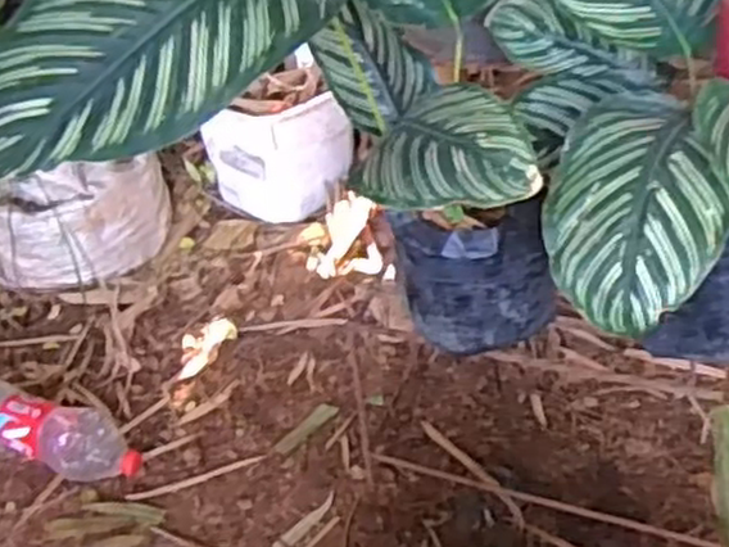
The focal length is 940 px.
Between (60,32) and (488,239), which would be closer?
(60,32)

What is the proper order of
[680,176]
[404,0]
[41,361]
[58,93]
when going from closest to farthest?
1. [58,93]
2. [680,176]
3. [404,0]
4. [41,361]

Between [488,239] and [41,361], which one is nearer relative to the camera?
[488,239]

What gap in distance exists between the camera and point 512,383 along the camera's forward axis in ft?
4.17

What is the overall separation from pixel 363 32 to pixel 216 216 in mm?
882

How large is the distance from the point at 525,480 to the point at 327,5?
689 mm

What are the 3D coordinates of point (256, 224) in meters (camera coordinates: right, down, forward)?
(-0.188, -0.086, 1.631)

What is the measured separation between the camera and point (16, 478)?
1240mm

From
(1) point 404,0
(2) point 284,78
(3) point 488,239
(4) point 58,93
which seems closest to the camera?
(4) point 58,93

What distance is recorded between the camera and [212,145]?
1.60 meters

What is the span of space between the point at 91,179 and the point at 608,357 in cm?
82.0

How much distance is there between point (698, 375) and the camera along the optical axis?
128.2 centimetres

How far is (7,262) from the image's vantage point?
4.855ft

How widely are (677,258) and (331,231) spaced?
0.95m

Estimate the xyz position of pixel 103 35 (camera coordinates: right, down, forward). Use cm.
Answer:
(-16.9, -15.5, 60.4)

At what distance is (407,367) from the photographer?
4.334 ft

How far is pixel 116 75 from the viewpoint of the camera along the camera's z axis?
0.60 metres

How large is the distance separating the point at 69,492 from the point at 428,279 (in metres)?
0.63

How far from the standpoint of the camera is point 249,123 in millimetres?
1520

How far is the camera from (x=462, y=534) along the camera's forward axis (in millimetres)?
1094

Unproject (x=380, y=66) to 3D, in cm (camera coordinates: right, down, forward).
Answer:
(1.4, -18.2, 82.8)

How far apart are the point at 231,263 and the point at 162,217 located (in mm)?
155

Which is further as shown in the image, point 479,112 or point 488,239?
point 488,239
